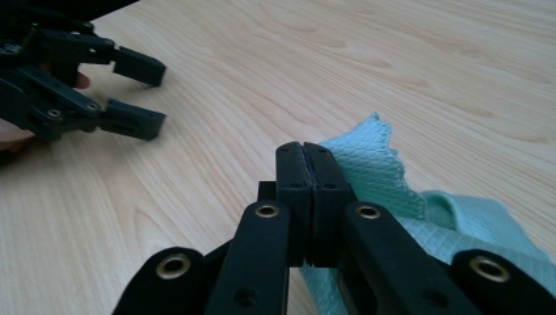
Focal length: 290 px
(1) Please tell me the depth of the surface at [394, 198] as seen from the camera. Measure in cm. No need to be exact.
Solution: Approx. 12 cm.
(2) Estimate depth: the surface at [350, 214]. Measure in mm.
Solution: Approx. 71 mm.
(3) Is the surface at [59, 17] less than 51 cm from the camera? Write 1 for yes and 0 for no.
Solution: 1
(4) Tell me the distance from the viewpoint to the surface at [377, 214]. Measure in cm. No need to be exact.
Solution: Approx. 7 cm.
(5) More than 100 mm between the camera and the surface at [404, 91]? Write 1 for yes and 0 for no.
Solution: 1
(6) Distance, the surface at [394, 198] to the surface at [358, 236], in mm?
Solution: Approx. 62 mm.
